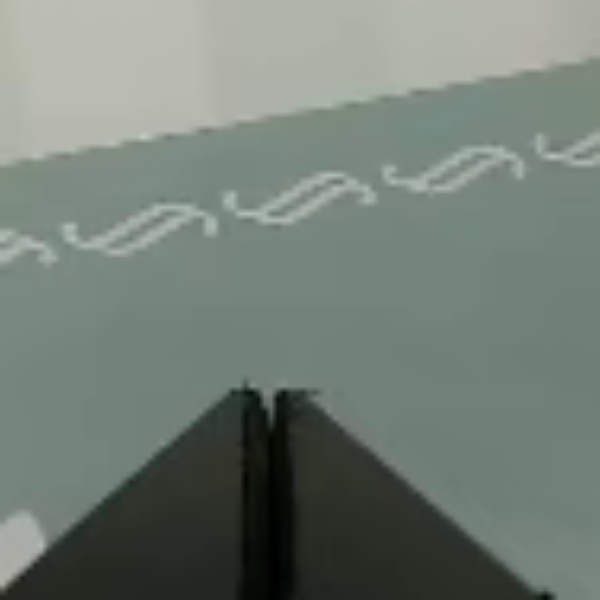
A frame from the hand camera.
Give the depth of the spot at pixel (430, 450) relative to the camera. 0.348m.
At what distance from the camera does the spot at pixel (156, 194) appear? 0.321m.
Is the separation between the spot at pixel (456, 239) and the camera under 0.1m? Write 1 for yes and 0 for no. 0
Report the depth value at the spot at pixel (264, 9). 0.317m.
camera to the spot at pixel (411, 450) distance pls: 0.347m.
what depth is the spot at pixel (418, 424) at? 0.346m.
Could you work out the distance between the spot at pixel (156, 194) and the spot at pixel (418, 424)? 0.079m.
